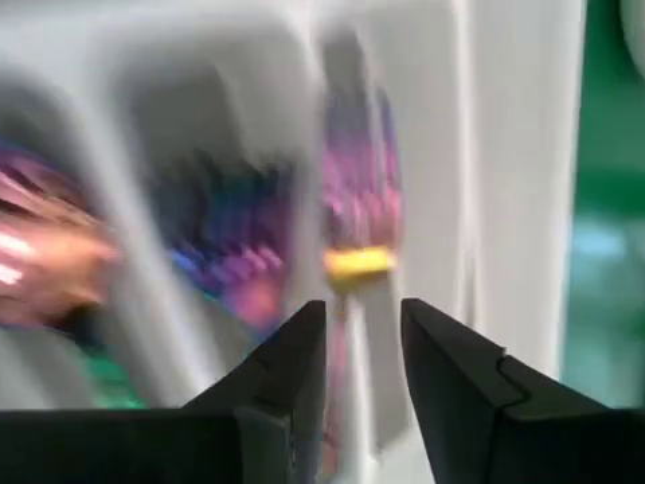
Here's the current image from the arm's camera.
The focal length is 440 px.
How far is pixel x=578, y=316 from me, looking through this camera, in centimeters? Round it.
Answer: 37 centimeters
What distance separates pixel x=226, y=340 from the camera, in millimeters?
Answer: 185 millimeters
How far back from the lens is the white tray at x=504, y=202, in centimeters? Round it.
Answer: 23 centimeters
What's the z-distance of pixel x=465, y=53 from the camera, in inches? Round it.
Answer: 8 inches
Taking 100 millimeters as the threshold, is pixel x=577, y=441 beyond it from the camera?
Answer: No
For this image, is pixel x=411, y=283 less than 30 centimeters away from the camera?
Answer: Yes
